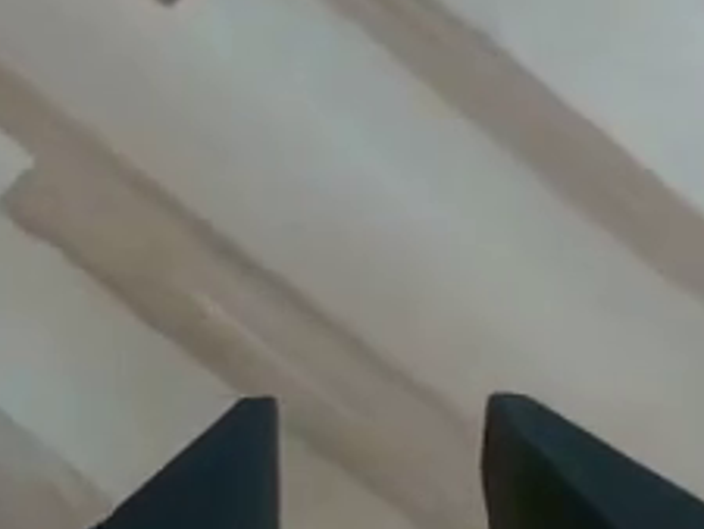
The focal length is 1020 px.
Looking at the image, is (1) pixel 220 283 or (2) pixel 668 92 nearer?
(1) pixel 220 283

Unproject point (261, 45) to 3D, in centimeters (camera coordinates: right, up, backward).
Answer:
(-2.1, 4.9, -23.0)

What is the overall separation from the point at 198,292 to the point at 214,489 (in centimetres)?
14.0

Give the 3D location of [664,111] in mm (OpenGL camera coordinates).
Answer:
(74, 36, -246)

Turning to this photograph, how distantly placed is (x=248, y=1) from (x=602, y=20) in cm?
8.5

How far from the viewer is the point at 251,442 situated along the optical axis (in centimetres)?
9.3

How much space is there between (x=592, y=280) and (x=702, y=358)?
3.1 cm

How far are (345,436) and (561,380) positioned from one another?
0.166ft

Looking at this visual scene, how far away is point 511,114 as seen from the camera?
0.238 meters

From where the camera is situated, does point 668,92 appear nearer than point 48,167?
No

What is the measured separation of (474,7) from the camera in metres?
0.241

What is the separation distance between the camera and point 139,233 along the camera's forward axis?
0.218m

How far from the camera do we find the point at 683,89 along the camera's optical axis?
248 mm

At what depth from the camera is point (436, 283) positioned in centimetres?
22.8

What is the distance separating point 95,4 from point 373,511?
0.417ft

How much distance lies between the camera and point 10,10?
0.723ft

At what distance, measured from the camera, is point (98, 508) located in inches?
8.16

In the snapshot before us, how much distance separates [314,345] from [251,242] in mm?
26

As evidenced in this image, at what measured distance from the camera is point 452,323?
227mm

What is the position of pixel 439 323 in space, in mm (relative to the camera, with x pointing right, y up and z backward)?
(19, -13, -226)
